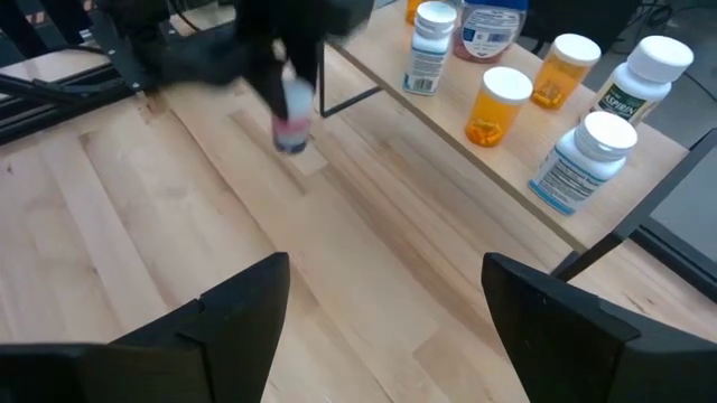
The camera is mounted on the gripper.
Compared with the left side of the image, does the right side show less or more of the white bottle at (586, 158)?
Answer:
more
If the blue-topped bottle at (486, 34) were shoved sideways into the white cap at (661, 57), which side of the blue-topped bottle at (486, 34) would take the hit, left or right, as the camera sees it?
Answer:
right
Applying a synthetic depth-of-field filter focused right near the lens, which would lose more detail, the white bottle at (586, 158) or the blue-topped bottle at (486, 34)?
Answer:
the blue-topped bottle
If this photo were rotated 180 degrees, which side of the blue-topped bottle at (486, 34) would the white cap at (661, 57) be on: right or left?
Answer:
left
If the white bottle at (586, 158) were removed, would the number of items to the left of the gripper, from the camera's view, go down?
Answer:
no
